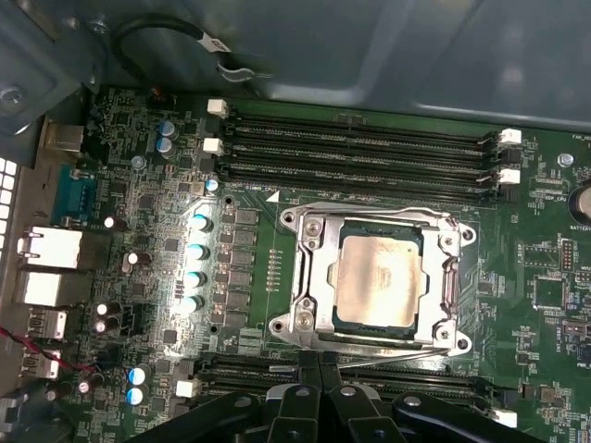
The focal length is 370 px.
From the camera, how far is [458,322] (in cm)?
18.7

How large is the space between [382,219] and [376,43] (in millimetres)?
82

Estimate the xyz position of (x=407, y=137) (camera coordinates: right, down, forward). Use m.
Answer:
(0.059, -0.045, 0.195)

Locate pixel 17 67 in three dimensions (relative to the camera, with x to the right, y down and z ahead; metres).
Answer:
(-0.093, -0.052, 0.122)

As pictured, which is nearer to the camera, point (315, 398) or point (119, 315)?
point (315, 398)

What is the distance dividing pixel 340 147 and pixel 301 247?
56mm

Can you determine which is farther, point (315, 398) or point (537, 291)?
point (537, 291)

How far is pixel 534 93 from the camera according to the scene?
17.1 cm

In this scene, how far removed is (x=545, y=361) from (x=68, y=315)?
23.6 cm

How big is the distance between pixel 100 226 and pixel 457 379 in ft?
0.646

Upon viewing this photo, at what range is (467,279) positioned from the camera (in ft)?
0.623

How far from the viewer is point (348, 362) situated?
182 millimetres

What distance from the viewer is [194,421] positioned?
9.3 centimetres

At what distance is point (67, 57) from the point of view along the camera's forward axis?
0.452ft

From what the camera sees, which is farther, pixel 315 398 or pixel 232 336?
pixel 232 336

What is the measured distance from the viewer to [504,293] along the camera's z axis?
0.621ft

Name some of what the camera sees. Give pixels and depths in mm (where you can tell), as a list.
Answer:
- green motherboard (139, 213): 190 mm
- cpu cover (314, 278): 182 mm
- thin metal lever wire (396, 359)

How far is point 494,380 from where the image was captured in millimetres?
184
